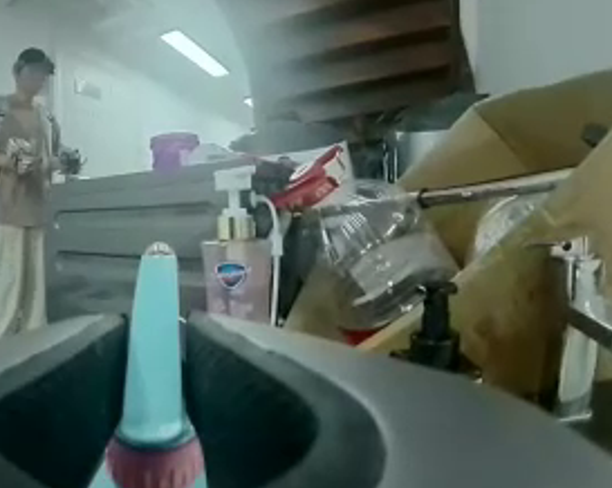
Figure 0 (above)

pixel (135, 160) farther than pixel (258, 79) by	0.54 m
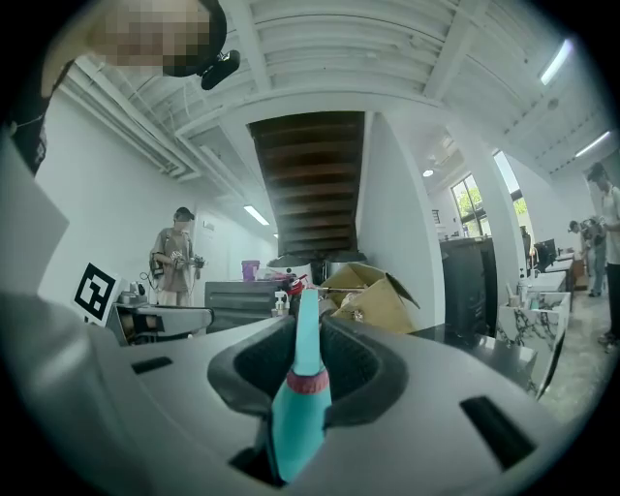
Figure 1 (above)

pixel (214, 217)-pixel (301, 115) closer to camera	Pixel (301, 115)
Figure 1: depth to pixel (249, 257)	3.68 m
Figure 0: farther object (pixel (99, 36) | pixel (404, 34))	Pixel (99, 36)
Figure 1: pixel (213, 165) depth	1.55 m
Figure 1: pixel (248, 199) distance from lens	2.54 m
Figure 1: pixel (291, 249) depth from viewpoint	2.60 m
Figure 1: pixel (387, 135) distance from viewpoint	1.07 m
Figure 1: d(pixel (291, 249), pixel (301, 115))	2.00 m
